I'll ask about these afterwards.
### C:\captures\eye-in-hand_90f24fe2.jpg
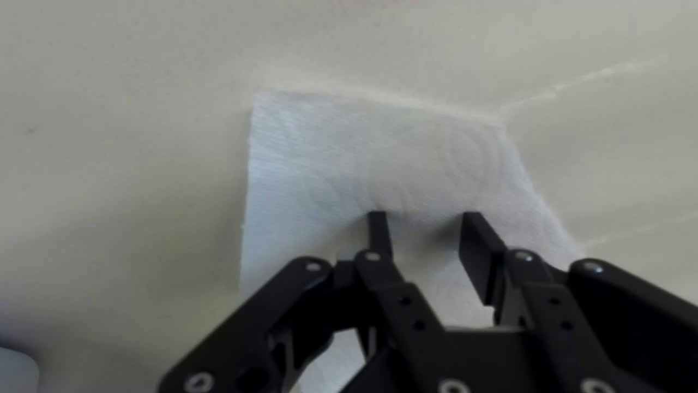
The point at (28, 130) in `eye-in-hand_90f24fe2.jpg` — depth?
The point at (28, 130) in `eye-in-hand_90f24fe2.jpg` appears at a camera distance of 139mm.
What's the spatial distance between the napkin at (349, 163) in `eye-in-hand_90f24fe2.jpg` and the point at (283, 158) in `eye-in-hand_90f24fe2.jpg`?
As the crow flies, the napkin at (349, 163) in `eye-in-hand_90f24fe2.jpg` to the point at (283, 158) in `eye-in-hand_90f24fe2.jpg` is 25mm.
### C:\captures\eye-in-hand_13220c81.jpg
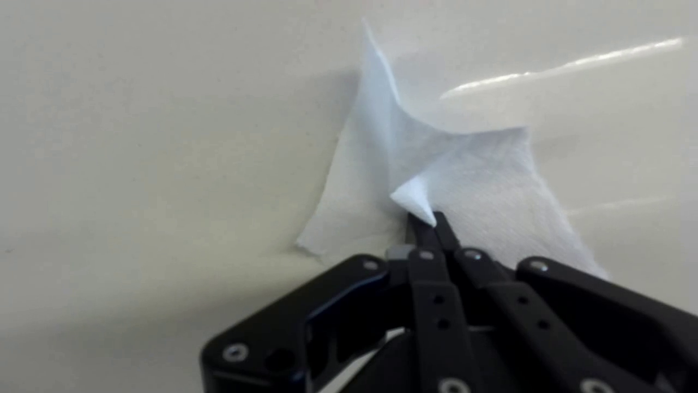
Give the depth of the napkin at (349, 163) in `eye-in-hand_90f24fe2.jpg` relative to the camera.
The napkin at (349, 163) in `eye-in-hand_90f24fe2.jpg` sits 150mm from the camera.
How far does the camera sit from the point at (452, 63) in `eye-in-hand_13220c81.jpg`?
The distance between the lens and the point at (452, 63) in `eye-in-hand_13220c81.jpg` is 150mm.
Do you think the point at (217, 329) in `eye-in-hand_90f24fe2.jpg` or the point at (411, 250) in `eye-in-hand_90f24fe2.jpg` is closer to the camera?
Checking the point at (217, 329) in `eye-in-hand_90f24fe2.jpg` against the point at (411, 250) in `eye-in-hand_90f24fe2.jpg`, the one with less depth is the point at (217, 329) in `eye-in-hand_90f24fe2.jpg`.
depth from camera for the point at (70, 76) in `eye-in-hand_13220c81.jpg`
The camera depth at the point at (70, 76) in `eye-in-hand_13220c81.jpg` is 156mm.
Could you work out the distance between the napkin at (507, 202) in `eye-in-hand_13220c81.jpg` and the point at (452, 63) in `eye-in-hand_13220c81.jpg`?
The real-world distance between the napkin at (507, 202) in `eye-in-hand_13220c81.jpg` and the point at (452, 63) in `eye-in-hand_13220c81.jpg` is approximately 60mm.
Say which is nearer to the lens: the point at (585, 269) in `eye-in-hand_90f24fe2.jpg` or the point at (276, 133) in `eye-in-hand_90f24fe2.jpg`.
In the comparison between the point at (585, 269) in `eye-in-hand_90f24fe2.jpg` and the point at (276, 133) in `eye-in-hand_90f24fe2.jpg`, the closer to the camera is the point at (585, 269) in `eye-in-hand_90f24fe2.jpg`.
